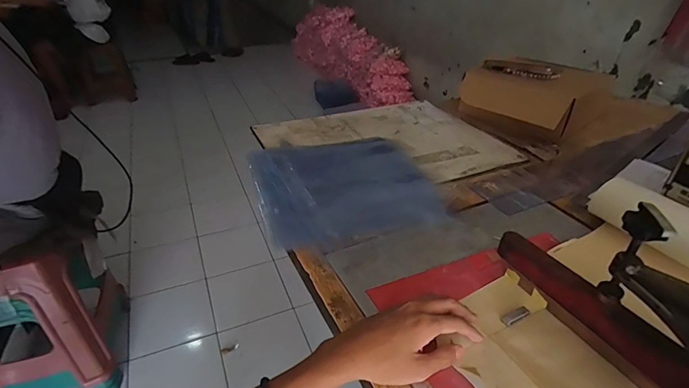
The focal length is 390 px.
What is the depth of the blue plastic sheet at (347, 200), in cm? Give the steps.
Edge pixels: (262, 217), (429, 179)
Physical size ≈ 30.1 cm
Size in the image = √((429 − 262)² + (217 − 179)²) = 171 px
Distance = focal length × physical size / size in the image = 390 × 30.1 / 171 = 68.6 cm
